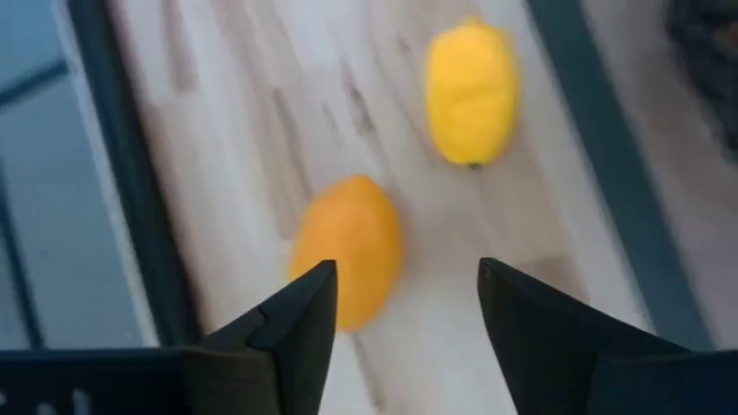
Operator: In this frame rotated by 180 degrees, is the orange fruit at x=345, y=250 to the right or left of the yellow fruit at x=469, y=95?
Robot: Right
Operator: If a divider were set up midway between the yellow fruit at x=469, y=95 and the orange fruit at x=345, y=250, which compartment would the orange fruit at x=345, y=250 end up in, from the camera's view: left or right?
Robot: Left
